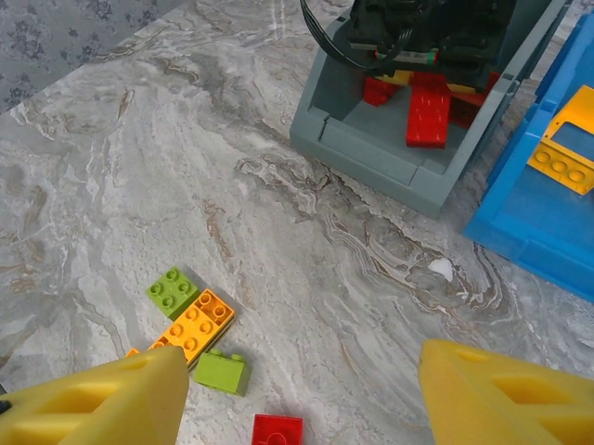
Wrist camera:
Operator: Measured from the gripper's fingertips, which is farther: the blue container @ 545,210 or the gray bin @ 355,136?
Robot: blue container
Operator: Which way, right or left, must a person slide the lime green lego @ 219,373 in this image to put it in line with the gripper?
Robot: right
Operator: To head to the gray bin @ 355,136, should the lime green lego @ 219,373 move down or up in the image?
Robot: up
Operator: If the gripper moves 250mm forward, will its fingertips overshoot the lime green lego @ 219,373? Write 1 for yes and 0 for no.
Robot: 1
